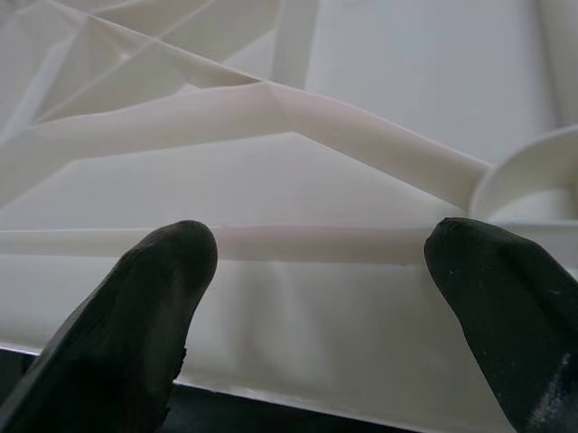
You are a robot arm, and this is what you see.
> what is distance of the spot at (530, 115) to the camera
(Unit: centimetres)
approximately 12.3 cm
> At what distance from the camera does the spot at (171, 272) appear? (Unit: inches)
approximately 2.9 in
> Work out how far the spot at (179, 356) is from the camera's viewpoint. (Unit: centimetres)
approximately 7.9 cm
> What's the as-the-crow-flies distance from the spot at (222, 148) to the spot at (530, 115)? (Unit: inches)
approximately 4.6 in
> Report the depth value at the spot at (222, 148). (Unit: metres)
approximately 0.160 m
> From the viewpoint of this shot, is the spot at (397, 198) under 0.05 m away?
no
